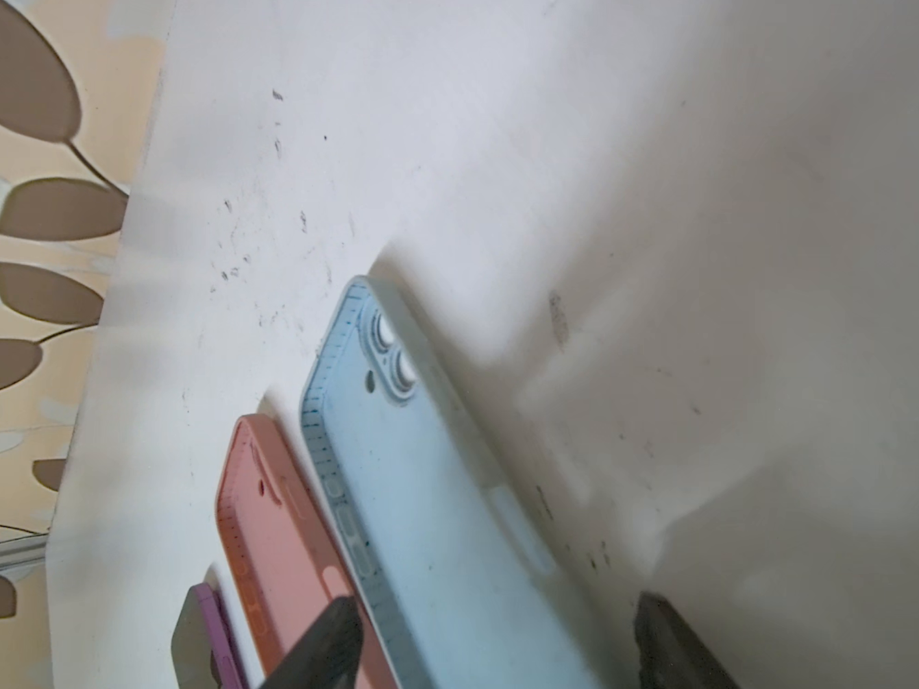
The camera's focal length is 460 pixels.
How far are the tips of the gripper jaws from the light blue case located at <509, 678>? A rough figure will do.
about 4 centimeters
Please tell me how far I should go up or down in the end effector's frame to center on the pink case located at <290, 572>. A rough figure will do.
down: 8 centimeters
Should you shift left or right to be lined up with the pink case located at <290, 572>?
left
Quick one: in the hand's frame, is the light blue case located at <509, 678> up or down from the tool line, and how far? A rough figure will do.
down: 4 centimeters
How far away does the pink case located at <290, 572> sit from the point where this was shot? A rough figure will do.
about 20 centimeters
